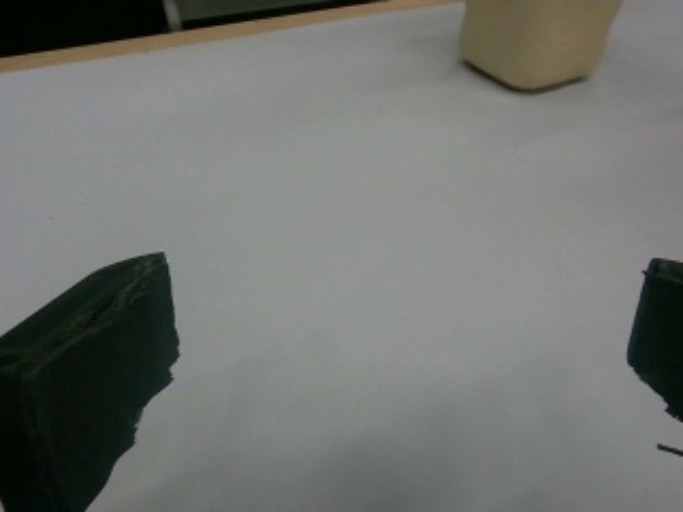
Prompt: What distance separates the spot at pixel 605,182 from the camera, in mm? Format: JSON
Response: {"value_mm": 241}

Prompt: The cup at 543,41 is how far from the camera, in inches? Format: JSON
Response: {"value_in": 11.3}

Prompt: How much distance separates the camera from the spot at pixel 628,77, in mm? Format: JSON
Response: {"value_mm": 335}

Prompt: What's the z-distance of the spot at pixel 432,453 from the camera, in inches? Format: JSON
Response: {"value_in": 5.6}

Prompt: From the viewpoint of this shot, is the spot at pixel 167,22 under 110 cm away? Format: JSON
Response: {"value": false}

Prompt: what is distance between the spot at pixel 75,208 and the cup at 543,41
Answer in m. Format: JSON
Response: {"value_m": 0.288}

